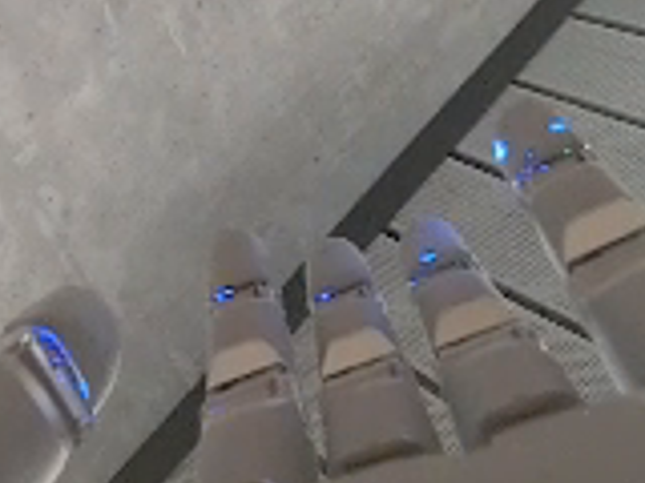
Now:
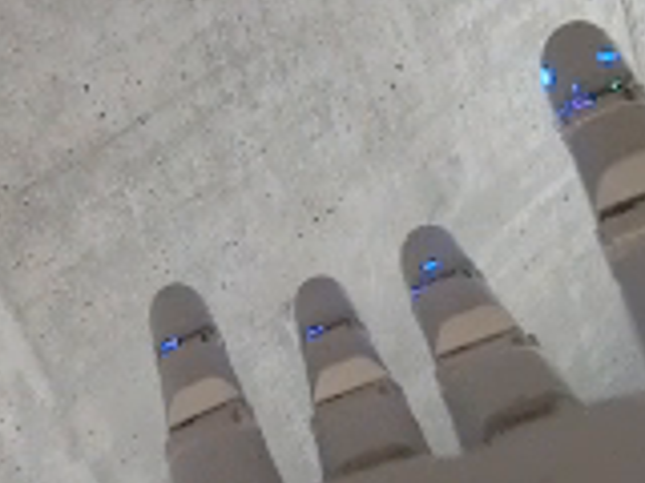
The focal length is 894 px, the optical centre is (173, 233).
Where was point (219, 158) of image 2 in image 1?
out of view
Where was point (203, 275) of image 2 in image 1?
out of view
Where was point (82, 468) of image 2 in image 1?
out of view
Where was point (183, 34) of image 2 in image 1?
out of view
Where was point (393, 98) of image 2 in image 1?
out of view
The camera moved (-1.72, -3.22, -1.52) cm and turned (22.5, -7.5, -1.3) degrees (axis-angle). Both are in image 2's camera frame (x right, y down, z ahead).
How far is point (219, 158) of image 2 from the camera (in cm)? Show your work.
Same point in image 1: out of view, so can't triangulate
Depth ≈ 113.3 cm
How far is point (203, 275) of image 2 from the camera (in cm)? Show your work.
Same point in image 1: out of view, so can't triangulate
Depth ≈ 112.9 cm
